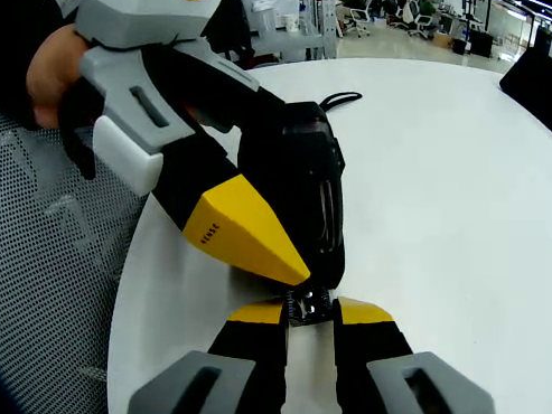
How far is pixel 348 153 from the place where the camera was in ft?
0.668

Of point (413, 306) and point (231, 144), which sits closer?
point (413, 306)

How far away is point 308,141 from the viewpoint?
3.52 inches

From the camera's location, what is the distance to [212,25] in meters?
0.715

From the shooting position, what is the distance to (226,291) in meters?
0.142

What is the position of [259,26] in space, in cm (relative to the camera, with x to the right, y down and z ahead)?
(-9.6, -76.9, 80.4)

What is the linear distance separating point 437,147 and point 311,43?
0.776 m

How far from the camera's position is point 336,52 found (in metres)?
0.739

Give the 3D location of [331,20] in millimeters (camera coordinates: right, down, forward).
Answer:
(186, -681, 655)

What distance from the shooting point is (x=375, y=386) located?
1.85 inches

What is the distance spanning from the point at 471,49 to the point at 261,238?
16.744 ft

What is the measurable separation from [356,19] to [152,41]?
4.629 m

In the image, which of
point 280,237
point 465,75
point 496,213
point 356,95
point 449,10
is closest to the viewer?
point 280,237

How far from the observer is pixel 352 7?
119.07 inches

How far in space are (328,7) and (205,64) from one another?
83.6cm

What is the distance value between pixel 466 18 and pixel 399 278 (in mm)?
5336

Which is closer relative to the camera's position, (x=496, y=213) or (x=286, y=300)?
(x=286, y=300)

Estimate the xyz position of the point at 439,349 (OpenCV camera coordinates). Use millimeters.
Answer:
(87, 84, 92)

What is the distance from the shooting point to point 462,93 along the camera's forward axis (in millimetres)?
259

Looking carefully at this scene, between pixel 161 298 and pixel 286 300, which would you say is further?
pixel 161 298

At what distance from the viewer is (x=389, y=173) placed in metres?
0.180

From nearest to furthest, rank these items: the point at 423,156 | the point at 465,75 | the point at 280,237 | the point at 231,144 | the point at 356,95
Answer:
the point at 280,237, the point at 423,156, the point at 231,144, the point at 356,95, the point at 465,75

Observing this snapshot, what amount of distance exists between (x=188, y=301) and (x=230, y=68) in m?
0.154
